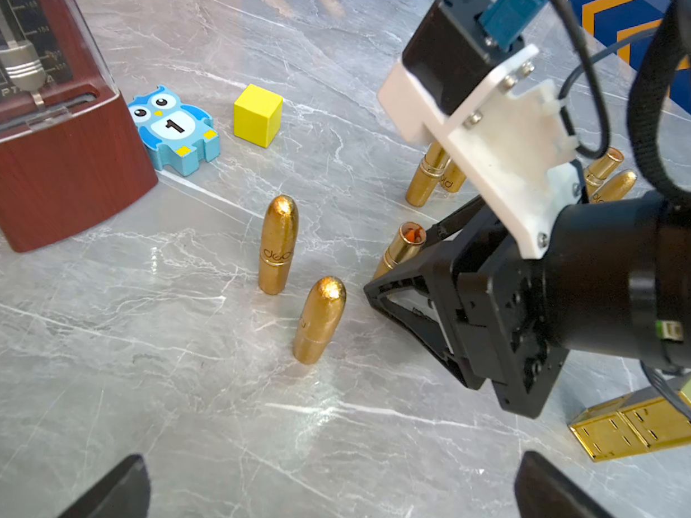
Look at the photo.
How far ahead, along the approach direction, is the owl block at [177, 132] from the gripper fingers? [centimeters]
22.0 cm
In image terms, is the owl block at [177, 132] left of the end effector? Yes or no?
Yes
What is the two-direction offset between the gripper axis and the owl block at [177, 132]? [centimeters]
Left by 11.4 cm, then up by 4.1 cm
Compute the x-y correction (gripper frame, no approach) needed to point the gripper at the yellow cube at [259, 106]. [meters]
Left by 0.059 m, then up by 0.055 m
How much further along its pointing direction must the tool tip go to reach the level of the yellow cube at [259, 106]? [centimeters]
24.7 cm
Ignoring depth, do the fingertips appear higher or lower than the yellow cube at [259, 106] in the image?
Lower
